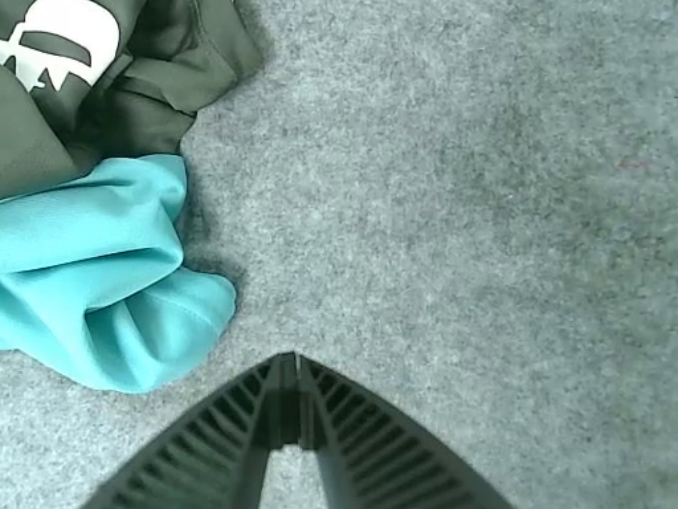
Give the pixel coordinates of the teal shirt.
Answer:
(72, 282)

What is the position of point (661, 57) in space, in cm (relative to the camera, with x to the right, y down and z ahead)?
(14.0, -8.6, 26.5)

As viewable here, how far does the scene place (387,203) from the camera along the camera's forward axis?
0.27 meters

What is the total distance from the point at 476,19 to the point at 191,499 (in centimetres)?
24.8

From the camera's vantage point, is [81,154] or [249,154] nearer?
[81,154]

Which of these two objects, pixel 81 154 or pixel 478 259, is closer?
pixel 81 154

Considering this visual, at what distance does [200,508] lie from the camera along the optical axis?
0.274 ft

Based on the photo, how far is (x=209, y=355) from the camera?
10.93 inches

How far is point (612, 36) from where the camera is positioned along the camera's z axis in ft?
0.88

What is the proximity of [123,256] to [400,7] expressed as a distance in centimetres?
16.5

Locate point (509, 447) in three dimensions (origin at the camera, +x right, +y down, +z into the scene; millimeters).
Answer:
(75, 85, 265)

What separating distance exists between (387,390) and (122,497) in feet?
0.63

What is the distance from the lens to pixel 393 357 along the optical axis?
0.886 feet

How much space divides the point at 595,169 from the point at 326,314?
135 millimetres

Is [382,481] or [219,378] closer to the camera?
[382,481]

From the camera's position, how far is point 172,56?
267 mm

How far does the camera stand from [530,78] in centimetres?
26.9

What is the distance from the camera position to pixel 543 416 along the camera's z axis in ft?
0.87
